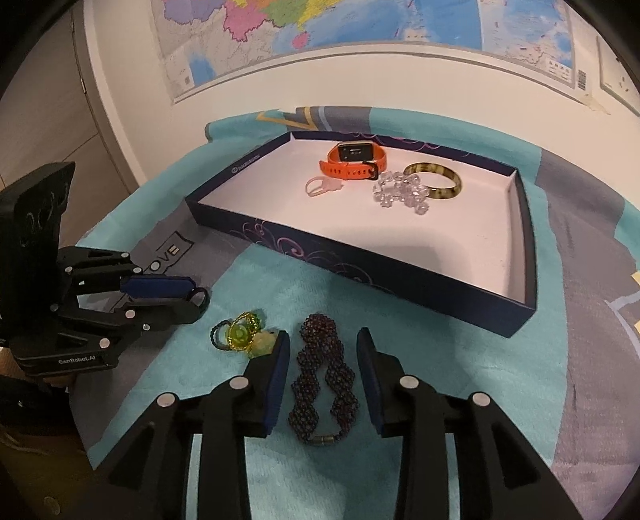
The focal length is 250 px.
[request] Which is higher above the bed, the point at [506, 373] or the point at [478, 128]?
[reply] The point at [478, 128]
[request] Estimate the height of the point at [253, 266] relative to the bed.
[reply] 0.0 in
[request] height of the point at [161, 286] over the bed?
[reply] 0.8 in
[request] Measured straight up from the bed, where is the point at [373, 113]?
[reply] 1.4 in
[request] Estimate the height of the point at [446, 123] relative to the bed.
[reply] 1.4 in
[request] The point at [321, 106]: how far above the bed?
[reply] 1.6 in
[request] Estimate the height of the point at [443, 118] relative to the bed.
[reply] 1.6 in
